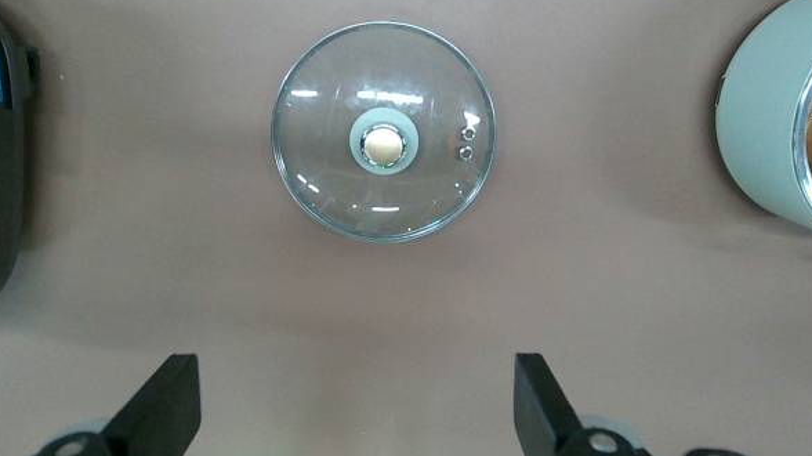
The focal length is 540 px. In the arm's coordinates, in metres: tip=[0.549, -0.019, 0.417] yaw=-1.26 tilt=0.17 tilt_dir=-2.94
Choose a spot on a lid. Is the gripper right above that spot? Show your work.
Lid: at (383, 122)
Where the gripper would land: (388, 129)
Gap right in the image ≈ -0.004 m
Gap up in the image ≈ 0.007 m
Image right, in the arm's axes = (cos(yaw), sin(yaw)) = (cos(-1.26), sin(-1.26)) = (0.306, -0.952)
Image up, in the arm's axes = (-sin(yaw), cos(yaw)) = (0.952, 0.306)
Move = gap right × image right + gap up × image up = -0.004 × (0.306, -0.952) + 0.007 × (0.952, 0.306) = (0.005, 0.006) m
Goal = tip + move = (0.549, -0.019) + (0.005, 0.006) = (0.554, -0.013) m
Distance to move = √(0.005² + 0.006²) = 0.008 m
Lined up (within 0.02 m)? 0.008 < 0.02, so yes
